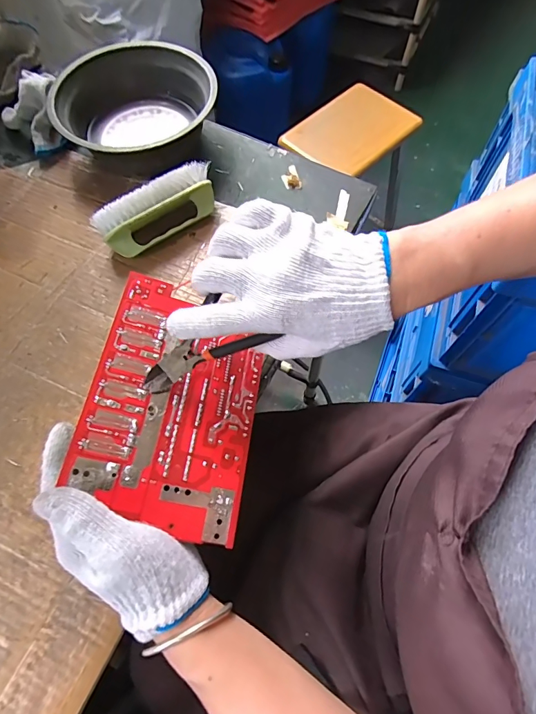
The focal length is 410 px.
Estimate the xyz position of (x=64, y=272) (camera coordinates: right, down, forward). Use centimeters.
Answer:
(-21.9, -9.1, 43.6)

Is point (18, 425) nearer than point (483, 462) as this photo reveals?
No

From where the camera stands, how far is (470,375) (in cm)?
59.1

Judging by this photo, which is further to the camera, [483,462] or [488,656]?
[483,462]

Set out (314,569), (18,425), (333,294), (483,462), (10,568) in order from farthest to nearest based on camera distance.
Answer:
(314,569) > (18,425) > (10,568) > (333,294) > (483,462)

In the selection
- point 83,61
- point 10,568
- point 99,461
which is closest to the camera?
point 99,461

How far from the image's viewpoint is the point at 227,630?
0.899ft

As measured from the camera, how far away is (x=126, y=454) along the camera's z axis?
29.5 centimetres

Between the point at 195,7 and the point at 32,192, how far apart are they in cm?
68.3

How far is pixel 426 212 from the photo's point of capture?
144.3 cm

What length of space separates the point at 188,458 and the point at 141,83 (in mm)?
490

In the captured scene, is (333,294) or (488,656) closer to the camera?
(488,656)

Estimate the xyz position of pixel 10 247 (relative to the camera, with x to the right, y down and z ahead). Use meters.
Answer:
(-0.285, -0.121, 0.449)

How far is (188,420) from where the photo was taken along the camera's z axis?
0.32 meters

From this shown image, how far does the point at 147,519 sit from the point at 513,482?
0.751 ft

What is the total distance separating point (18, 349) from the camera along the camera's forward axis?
0.40 metres

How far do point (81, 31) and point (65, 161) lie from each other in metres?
0.55

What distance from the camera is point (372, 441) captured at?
475 mm

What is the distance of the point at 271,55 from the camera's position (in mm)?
1268

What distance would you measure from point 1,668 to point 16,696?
0.02 m

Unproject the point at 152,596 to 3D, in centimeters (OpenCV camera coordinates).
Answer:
(-7.3, 15.2, 25.6)

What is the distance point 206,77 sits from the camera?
0.48 m

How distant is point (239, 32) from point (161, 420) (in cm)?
141.0
